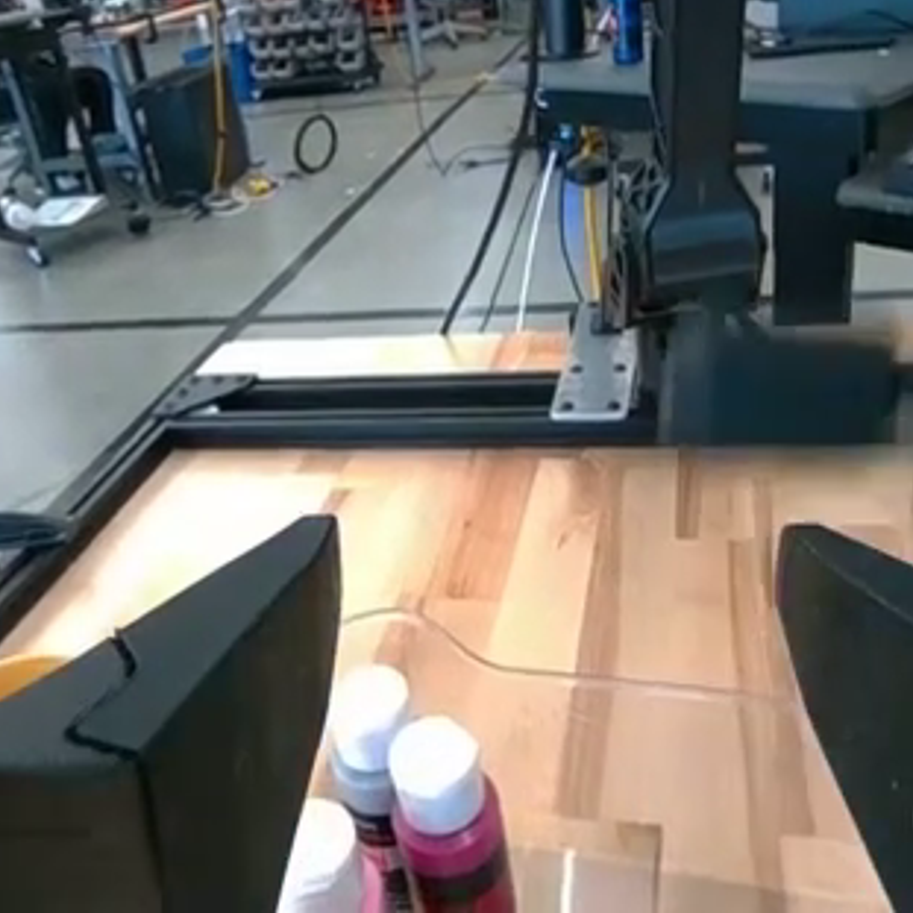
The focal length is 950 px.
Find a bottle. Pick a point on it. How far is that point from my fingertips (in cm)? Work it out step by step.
Where the fingertips would meet: at (563, 559), depth ≈ 11.0 cm
Bottle: at (450, 829), depth ≈ 27.8 cm
Ahead = object depth − fingertip depth = 27.8 − 11.0 = 16.8 cm
Right of the fingertips ≈ -1.7 cm
Down from the fingertips ≈ 10.9 cm
Distance = √(ahead² + right² + down²) = √(16.8² + (-1.7)² + 10.9²) = 20.1 cm
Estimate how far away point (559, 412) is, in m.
0.626
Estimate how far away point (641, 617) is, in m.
0.474
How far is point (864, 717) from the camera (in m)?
0.087
